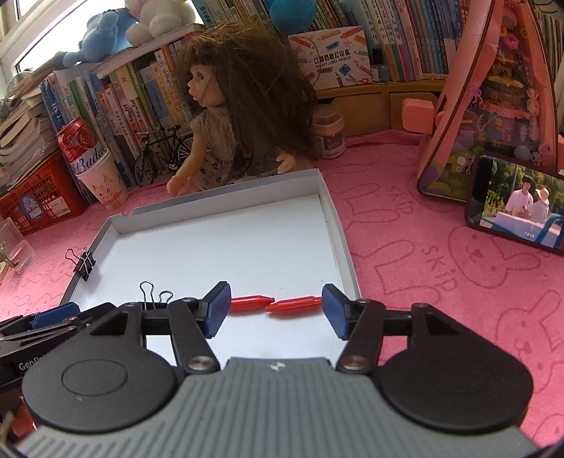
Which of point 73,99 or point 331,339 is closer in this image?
point 331,339

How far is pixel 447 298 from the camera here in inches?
6.91

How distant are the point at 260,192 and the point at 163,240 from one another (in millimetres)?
136

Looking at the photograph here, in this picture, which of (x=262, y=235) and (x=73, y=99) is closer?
(x=262, y=235)

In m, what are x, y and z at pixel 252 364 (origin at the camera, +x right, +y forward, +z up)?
(-0.006, 0.056, -0.033)

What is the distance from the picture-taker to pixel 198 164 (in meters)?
0.360

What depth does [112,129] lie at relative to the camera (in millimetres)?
411

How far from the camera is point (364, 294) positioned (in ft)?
0.659

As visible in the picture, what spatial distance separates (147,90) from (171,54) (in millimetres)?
83

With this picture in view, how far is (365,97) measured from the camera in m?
0.362

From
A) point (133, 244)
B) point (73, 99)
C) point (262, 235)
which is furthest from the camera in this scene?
point (73, 99)

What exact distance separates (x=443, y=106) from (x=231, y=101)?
249 millimetres

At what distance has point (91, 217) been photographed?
423mm

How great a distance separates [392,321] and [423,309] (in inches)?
0.50

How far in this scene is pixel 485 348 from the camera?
4.9 centimetres

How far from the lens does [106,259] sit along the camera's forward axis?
0.986 ft

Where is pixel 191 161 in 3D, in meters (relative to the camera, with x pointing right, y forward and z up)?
(-0.123, 0.352, 0.089)

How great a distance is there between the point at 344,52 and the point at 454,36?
242 mm

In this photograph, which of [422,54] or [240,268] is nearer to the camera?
[240,268]

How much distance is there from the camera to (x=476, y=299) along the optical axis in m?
0.165

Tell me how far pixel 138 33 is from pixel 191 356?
1.709 feet

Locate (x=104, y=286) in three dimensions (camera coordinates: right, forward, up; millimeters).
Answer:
(-213, 263, -76)

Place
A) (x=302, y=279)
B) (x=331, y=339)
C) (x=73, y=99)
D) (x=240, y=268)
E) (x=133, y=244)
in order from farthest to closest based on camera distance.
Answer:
(x=73, y=99) > (x=133, y=244) > (x=240, y=268) > (x=302, y=279) > (x=331, y=339)
